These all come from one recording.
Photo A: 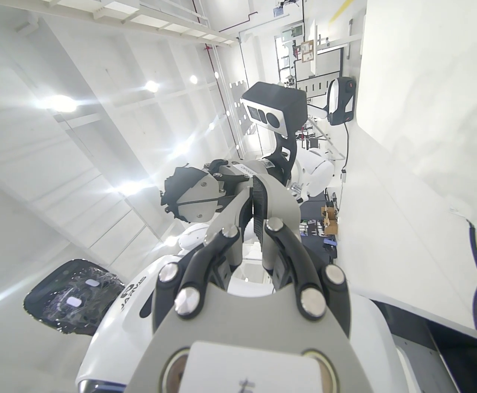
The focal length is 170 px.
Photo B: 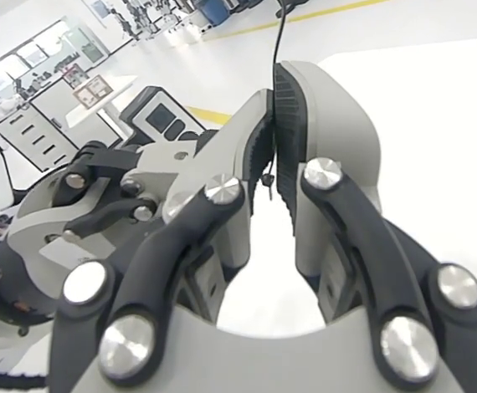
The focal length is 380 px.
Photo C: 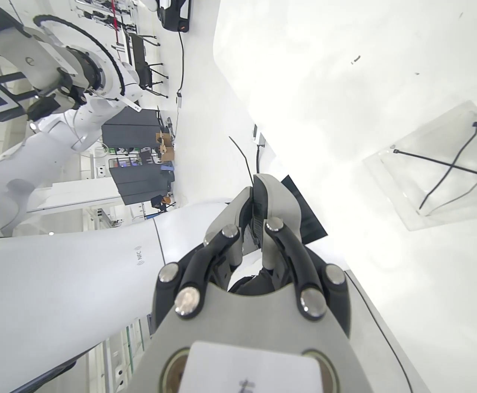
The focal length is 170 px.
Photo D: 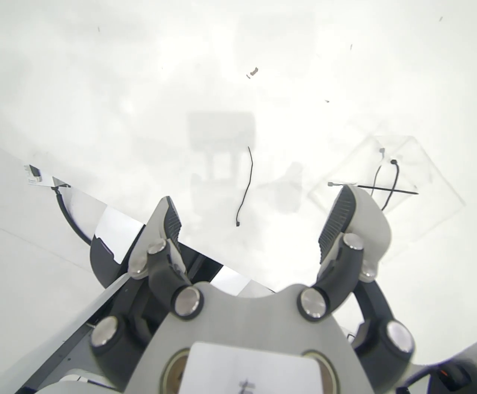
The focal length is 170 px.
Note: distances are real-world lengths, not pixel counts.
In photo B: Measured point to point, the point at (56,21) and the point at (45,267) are 7.08 m apart.
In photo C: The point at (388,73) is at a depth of 0.20 m.
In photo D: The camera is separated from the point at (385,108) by 0.17 m.
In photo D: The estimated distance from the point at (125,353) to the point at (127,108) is 0.19 m.
